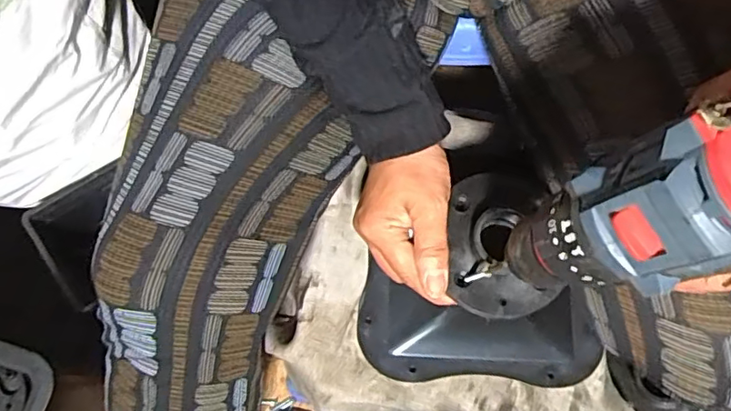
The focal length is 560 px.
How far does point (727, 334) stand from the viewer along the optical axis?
0.343m

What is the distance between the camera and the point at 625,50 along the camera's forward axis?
0.365 m

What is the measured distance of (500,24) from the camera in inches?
17.01

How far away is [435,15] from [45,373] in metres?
0.399

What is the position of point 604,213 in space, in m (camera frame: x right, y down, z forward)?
(0.088, 0.003, 0.209)

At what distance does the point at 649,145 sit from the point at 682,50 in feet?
0.631

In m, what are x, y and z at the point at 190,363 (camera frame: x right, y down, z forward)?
(-0.121, 0.108, 0.383)

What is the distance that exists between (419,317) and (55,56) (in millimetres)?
376

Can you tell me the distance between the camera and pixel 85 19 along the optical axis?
48.5cm

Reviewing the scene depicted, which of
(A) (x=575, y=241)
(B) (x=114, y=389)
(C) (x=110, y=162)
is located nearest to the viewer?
(A) (x=575, y=241)

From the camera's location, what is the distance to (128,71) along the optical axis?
558 mm

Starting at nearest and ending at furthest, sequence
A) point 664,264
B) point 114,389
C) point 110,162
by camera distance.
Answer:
point 664,264 < point 114,389 < point 110,162

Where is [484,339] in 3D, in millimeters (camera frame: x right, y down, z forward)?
(86, 98, 414)

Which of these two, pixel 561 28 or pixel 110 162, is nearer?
pixel 561 28

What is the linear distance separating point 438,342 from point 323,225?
0.125 m

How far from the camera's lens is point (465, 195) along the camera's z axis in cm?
38.3

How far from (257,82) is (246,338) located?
0.182 m

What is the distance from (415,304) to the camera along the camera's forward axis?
0.427 meters

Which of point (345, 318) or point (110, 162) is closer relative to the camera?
point (345, 318)

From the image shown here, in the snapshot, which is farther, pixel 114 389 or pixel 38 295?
pixel 38 295

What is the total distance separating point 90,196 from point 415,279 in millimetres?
396

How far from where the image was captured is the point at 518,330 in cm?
41.3

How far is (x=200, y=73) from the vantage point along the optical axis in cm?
36.4
